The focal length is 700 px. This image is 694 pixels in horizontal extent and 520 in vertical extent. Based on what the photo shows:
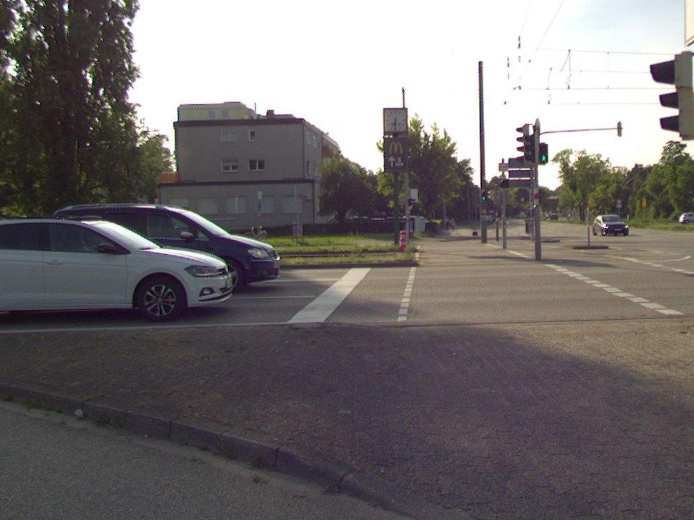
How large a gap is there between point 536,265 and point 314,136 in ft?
209

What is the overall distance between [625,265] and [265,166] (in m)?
57.9

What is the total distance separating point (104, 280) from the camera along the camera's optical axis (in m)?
9.85

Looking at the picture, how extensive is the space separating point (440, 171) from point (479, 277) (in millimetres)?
45723

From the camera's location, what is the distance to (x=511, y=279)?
14768mm

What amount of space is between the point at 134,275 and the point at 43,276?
1169 mm

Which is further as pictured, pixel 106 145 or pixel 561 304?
pixel 106 145

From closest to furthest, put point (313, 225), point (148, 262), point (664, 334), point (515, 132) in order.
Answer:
point (664, 334) → point (148, 262) → point (515, 132) → point (313, 225)

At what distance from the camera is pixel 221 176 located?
2876 inches

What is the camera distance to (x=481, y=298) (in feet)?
38.7

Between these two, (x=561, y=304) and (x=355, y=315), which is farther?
(x=561, y=304)

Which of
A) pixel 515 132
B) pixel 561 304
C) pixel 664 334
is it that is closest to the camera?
pixel 664 334

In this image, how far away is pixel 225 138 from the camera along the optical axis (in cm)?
7289

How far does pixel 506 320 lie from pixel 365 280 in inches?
258

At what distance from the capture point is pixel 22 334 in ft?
30.8

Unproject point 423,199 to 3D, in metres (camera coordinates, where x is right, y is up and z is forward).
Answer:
(6.65, 5.11, 59.75)

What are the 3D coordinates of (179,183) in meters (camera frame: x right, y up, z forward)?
(-17.07, 7.78, 73.62)

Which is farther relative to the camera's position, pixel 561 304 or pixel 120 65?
pixel 120 65

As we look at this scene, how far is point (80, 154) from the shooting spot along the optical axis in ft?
150

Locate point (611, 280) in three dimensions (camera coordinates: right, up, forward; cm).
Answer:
(545, -41, 1396)

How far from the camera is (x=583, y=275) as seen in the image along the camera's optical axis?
15.0 m

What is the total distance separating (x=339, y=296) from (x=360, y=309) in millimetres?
1798

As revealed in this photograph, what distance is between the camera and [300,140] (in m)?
71.8
